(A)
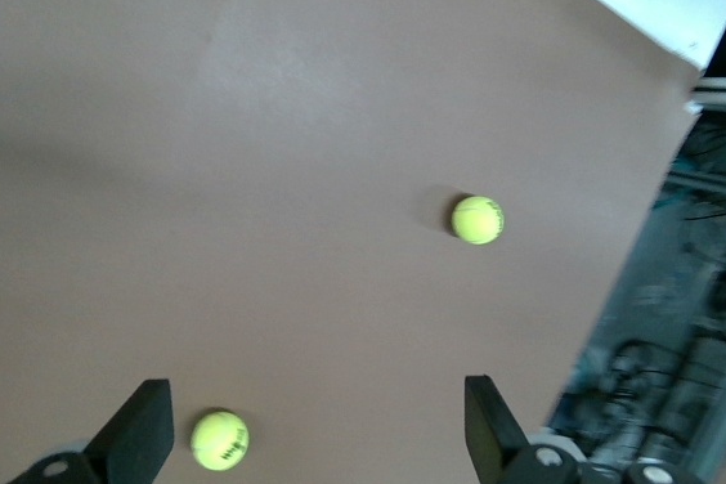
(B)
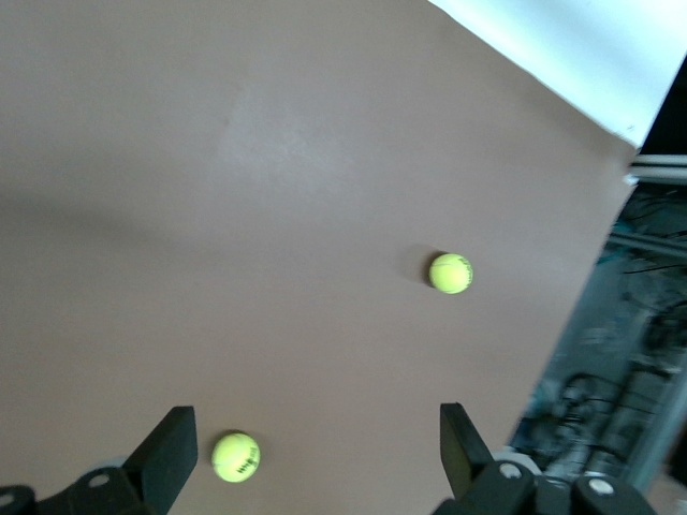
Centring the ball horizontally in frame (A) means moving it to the right.
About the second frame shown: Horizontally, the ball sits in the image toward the left.
